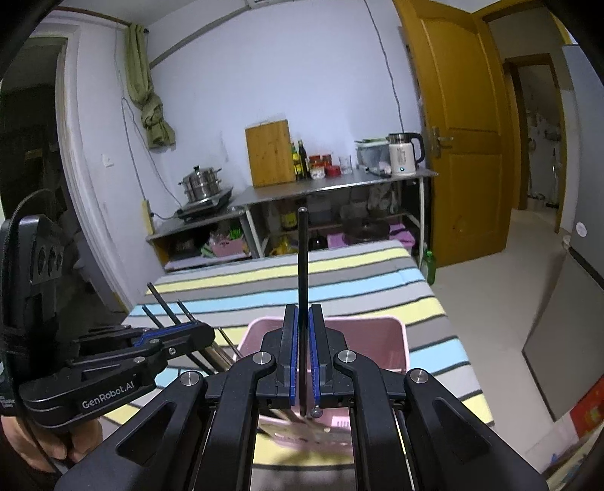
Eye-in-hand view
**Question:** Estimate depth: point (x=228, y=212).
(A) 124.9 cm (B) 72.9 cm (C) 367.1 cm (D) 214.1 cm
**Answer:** (A) 124.9 cm

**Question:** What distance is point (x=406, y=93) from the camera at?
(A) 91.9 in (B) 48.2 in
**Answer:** (B) 48.2 in

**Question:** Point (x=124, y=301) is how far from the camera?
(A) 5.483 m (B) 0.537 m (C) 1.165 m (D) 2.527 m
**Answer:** (C) 1.165 m

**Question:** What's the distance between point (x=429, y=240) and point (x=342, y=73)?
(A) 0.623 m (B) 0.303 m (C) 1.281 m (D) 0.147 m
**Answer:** (C) 1.281 m

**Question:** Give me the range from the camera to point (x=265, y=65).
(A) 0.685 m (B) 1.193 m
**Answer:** (B) 1.193 m

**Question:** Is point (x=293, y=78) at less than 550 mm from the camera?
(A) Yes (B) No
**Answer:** (B) No

